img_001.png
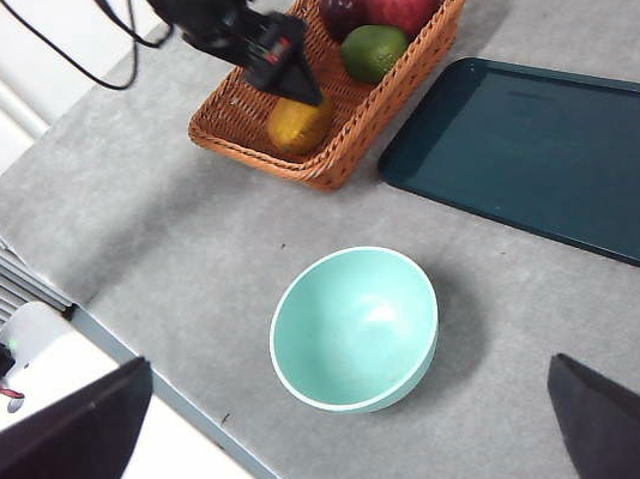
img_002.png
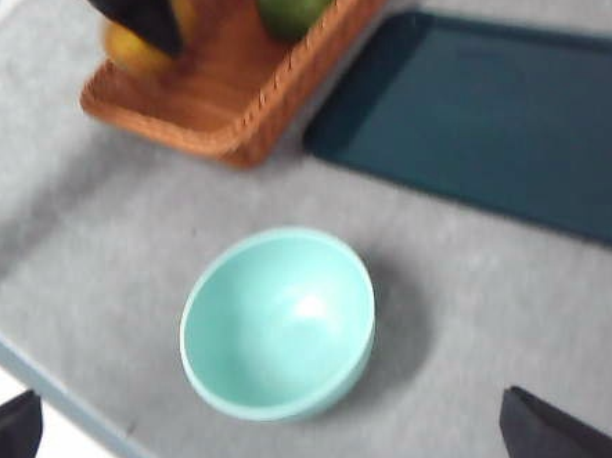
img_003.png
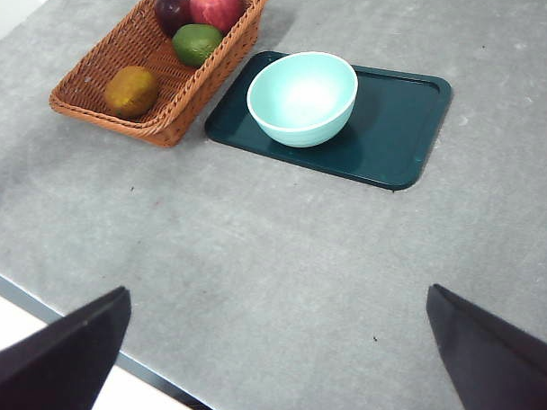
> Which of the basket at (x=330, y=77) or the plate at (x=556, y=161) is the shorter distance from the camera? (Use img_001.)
Looks like the plate.
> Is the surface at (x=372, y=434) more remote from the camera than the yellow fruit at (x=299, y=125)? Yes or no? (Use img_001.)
No
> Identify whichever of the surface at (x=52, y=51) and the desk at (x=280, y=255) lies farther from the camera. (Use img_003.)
Farther: the surface at (x=52, y=51)
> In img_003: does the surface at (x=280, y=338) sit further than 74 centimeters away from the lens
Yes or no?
No
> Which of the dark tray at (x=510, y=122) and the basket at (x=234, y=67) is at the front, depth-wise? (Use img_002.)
The nearer one is the dark tray.
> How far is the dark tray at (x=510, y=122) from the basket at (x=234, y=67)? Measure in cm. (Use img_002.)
I get 24.9 centimeters.
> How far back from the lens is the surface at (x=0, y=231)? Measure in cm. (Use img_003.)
Looks like 49.2 centimeters.
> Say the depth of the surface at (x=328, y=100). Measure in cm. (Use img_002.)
51.5 centimeters or so.
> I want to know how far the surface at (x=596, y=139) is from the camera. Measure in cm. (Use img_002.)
Its depth is about 41.8 centimeters.
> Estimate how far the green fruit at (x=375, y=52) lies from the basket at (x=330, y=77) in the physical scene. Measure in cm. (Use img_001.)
Somewhere around 9.3 centimeters.
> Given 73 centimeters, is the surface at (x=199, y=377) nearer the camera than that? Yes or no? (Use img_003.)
Yes
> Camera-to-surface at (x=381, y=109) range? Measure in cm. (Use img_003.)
Roughly 47.1 centimeters.
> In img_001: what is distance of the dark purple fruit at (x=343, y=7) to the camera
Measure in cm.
I'd say 56.0 centimeters.
